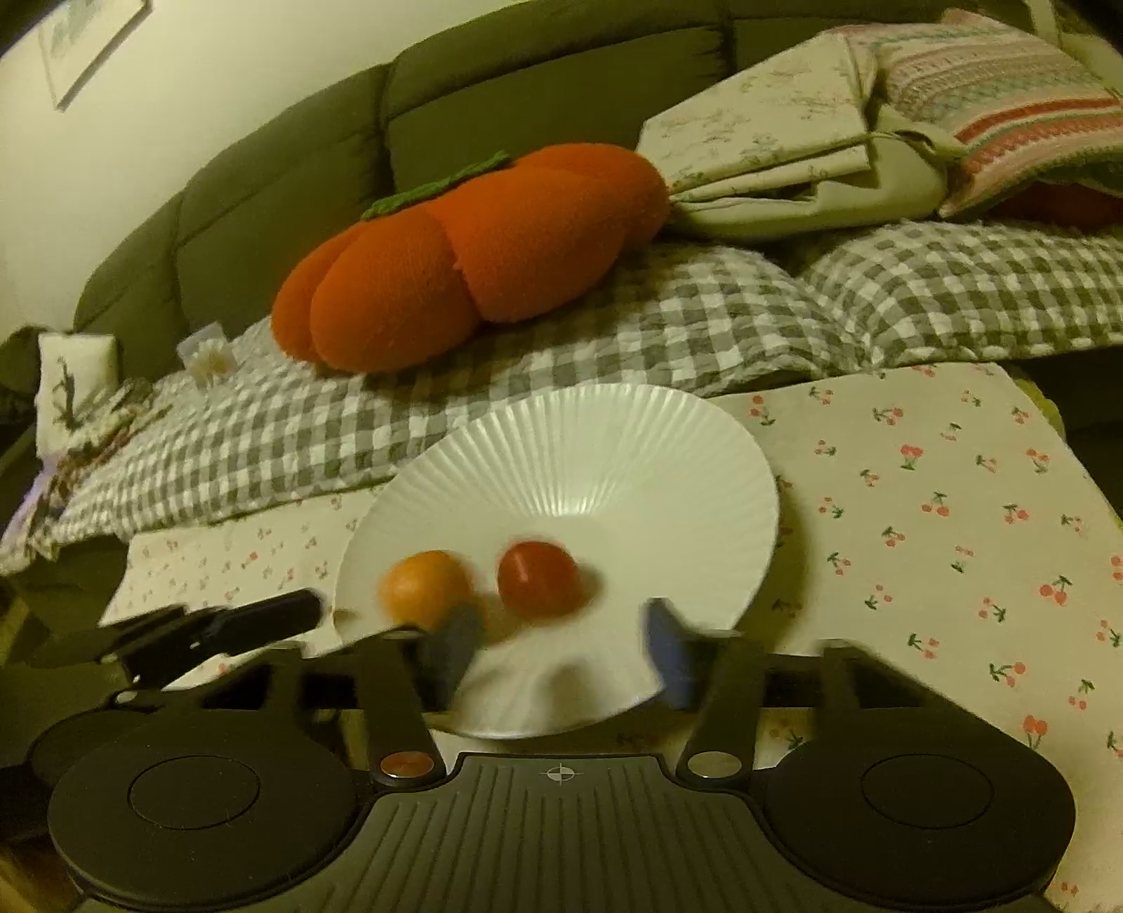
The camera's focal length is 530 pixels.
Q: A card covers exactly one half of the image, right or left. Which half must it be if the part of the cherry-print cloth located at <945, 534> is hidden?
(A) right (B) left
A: (A)
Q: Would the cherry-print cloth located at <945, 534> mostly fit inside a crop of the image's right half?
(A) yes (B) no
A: (A)
